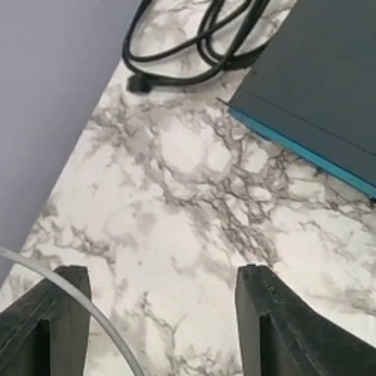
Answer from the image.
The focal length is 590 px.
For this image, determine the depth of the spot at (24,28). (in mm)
671mm
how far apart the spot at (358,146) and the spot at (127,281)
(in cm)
25.8cm
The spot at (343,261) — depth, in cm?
37.0cm
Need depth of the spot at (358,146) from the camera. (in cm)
34.4cm
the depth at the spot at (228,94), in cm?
52.5cm
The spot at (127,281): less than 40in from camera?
Yes
